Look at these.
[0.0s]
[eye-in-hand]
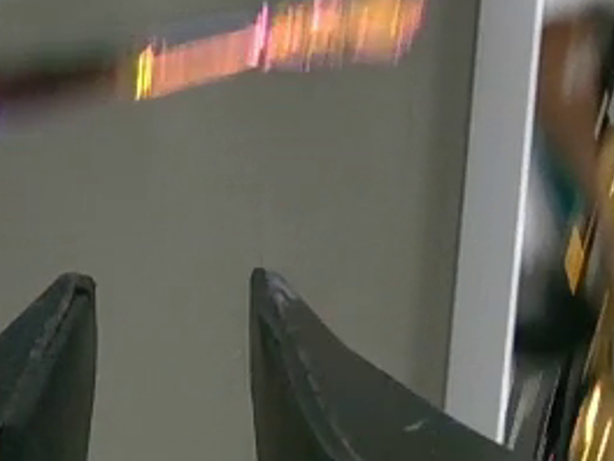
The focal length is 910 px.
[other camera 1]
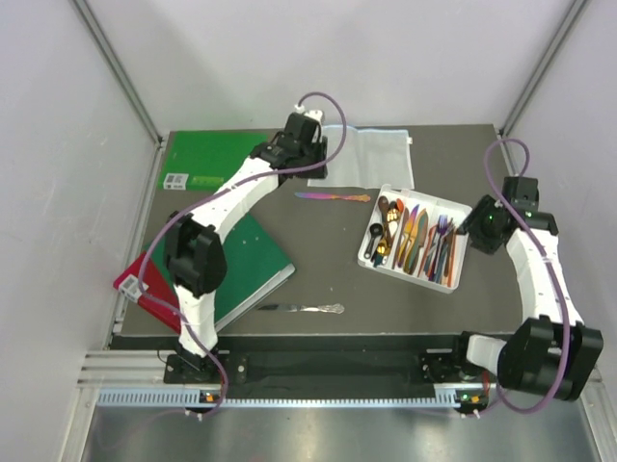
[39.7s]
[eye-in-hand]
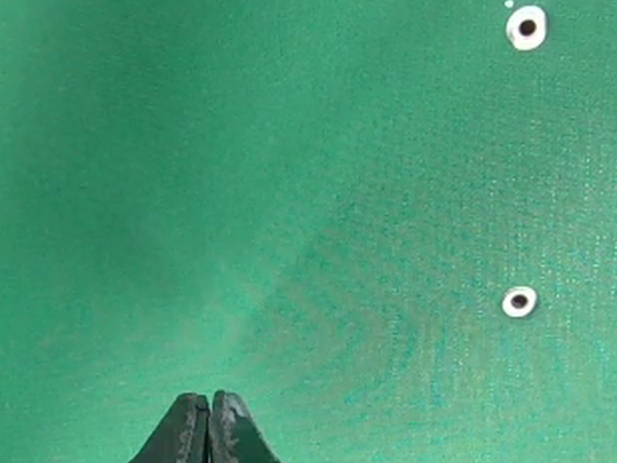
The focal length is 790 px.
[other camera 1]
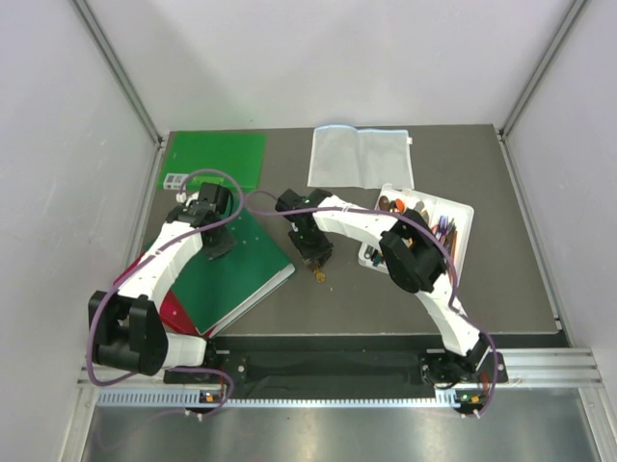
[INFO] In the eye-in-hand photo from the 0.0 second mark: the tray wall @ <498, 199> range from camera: 13.2 inches
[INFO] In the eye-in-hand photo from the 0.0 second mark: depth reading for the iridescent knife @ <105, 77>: 11.9 inches
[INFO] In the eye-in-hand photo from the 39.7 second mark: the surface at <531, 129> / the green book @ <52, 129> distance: 3.6 inches
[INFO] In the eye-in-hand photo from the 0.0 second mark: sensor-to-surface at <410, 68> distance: 13.4 inches
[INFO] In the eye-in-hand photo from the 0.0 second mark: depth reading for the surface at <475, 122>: 13.8 inches
